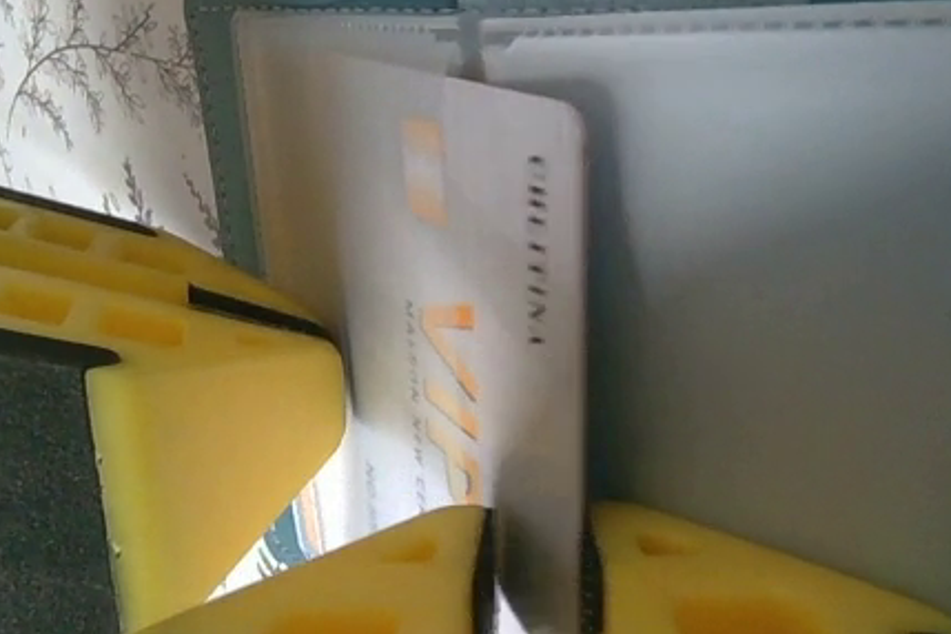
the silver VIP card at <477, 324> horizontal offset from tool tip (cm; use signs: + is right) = -0.6
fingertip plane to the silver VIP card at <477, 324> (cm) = 1.0
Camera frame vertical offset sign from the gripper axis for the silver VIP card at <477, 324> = up
